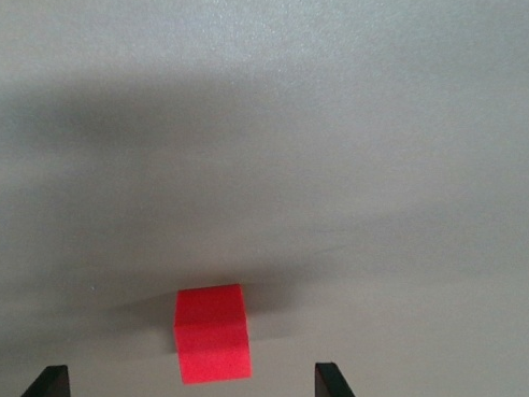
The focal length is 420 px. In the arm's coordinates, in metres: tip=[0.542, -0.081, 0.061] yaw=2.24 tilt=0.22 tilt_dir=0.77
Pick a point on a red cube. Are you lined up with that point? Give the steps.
Red cube: at (212, 337)
Going straight down, the gripper lands at: (195, 318)
Offset right in the picture ≈ 0.008 m
Offset up in the picture ≈ -0.008 m
Picture right, in the arm's axes = (cos(yaw), sin(yaw)) = (cos(2.24), sin(2.24)) = (-0.620, 0.784)
Picture up, in the arm's axes = (-sin(yaw), cos(yaw)) = (-0.784, -0.620)
Move = offset right · picture right + offset up · picture up = 0.008 · (-0.620, 0.784) + (-0.008) · (-0.784, -0.620) = (0.001, 0.011) m
Target = tip + move = (0.542, -0.081) + (0.001, 0.011) = (0.543, -0.070) m
Distance to move = √(0.001² + 0.011²) = 0.011 m
Lined up (within 0.02 m)? 0.011 < 0.02, so yes
